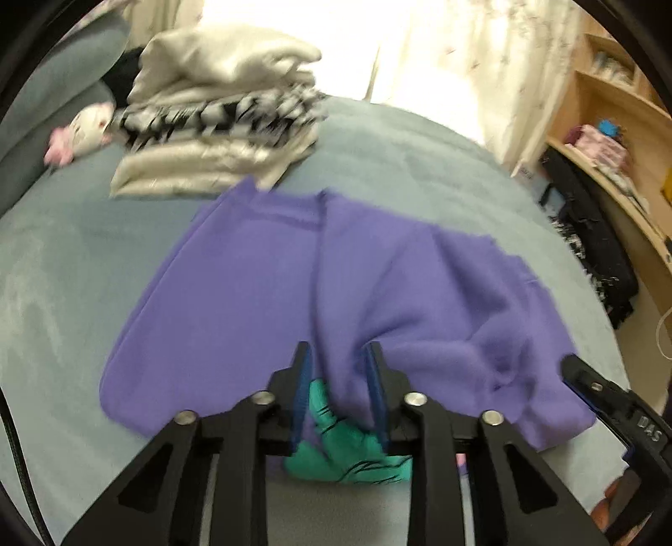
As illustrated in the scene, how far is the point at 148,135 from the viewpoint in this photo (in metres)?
0.231

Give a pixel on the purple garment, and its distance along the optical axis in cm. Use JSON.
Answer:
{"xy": [269, 294], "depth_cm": 18.6}

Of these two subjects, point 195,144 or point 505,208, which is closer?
point 195,144

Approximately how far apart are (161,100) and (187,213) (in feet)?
0.551

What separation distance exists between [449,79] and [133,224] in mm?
1288

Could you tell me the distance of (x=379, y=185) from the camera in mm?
374

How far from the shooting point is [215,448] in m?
0.060

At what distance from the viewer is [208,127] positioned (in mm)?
241

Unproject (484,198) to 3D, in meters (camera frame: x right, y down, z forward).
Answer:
(0.329, -0.193, 0.477)

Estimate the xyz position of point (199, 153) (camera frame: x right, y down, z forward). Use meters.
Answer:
(-0.164, -0.161, 0.253)

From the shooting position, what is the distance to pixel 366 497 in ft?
0.363

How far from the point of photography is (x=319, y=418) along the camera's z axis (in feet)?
0.415

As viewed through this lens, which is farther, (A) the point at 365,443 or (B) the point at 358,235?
(B) the point at 358,235

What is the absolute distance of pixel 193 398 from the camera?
0.130m

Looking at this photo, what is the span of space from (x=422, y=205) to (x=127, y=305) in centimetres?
38.7

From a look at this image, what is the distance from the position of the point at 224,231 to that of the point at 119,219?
14.8cm

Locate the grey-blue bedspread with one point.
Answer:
(63,261)

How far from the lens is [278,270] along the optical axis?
20.2 cm

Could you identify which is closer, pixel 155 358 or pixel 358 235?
pixel 155 358
